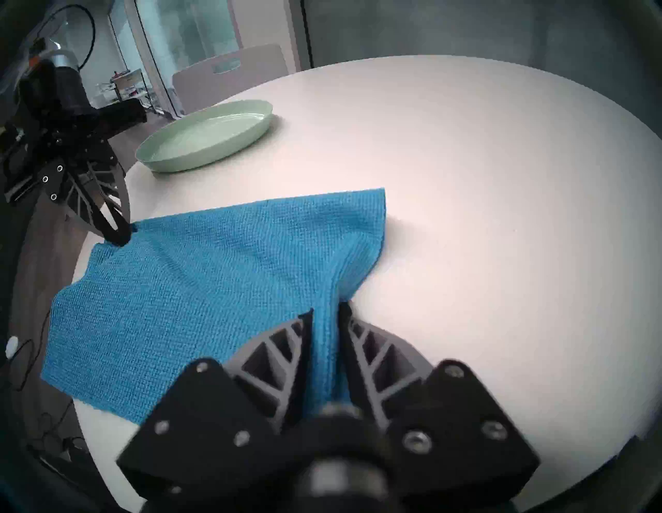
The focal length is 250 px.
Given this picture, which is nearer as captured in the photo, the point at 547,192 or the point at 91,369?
the point at 91,369

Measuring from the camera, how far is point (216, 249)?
0.162 metres

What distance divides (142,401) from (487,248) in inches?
7.81

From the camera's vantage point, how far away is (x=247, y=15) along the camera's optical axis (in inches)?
41.85

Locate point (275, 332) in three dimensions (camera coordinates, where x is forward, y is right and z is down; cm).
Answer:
(9.3, -2.0, 3.1)

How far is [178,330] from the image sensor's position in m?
0.123

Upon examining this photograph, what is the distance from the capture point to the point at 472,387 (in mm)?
62

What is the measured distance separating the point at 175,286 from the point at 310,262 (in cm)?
8.2

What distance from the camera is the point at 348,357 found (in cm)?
8.9

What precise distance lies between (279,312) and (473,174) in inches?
7.06

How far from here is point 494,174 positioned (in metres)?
0.188

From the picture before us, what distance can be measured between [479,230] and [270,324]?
135 mm

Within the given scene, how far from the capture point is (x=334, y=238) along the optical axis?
150 millimetres

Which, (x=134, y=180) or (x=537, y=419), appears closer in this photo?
(x=537, y=419)

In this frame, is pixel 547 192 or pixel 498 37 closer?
pixel 547 192

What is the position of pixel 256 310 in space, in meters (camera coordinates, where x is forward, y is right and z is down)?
(0.126, -0.036, 0.031)

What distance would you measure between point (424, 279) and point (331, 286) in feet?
0.165

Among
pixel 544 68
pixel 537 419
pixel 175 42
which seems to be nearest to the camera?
pixel 537 419

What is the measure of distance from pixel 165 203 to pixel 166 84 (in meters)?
4.175

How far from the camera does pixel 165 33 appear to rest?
7.054ft

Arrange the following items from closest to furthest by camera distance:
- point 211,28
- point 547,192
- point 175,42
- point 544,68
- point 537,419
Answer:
point 537,419
point 547,192
point 544,68
point 211,28
point 175,42

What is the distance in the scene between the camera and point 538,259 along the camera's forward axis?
0.128 metres

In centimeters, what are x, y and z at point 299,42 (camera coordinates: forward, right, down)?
(100.4, -12.4, -91.9)
